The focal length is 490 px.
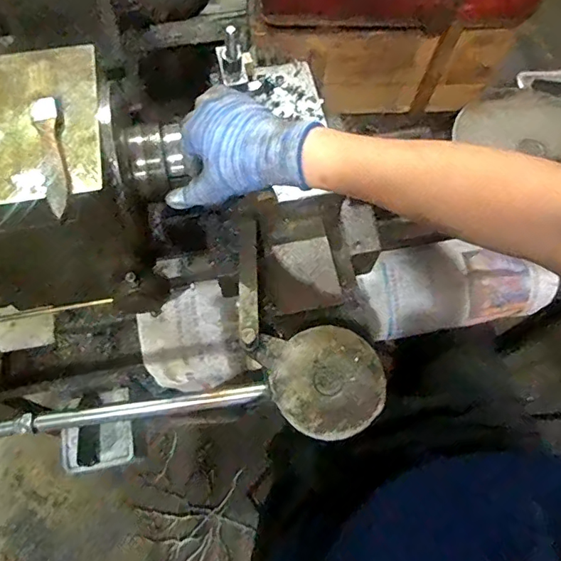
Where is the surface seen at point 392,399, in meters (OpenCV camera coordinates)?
(0.142, 0.152, 0.631)

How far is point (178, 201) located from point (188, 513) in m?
1.01

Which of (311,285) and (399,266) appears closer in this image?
(311,285)

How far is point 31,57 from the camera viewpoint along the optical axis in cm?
40.8

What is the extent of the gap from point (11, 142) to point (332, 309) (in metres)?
0.31

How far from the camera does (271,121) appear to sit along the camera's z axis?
0.40 m

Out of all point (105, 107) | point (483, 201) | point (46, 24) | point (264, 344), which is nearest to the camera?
point (483, 201)

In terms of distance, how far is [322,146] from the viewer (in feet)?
1.22

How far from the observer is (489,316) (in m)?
0.66

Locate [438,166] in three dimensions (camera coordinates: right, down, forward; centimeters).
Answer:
(11.1, -8.1, 34.6)

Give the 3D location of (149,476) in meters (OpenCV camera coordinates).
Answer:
(-0.327, 0.489, 1.225)

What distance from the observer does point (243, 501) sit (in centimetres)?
123.2

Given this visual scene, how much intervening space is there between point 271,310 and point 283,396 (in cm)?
9.1

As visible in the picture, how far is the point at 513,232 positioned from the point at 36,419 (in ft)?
1.40

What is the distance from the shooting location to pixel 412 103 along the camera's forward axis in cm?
75.2

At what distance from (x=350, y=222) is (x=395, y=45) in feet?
0.94

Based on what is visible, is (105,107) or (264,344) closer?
(105,107)

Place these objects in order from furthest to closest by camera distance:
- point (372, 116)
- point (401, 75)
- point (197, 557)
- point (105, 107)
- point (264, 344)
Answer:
point (197, 557), point (372, 116), point (401, 75), point (264, 344), point (105, 107)

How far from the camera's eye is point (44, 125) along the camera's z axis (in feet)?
1.24

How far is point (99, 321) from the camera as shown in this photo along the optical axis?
0.63 meters

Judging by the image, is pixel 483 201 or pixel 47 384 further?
pixel 47 384

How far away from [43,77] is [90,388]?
0.39 m

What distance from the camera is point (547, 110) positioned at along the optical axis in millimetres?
611
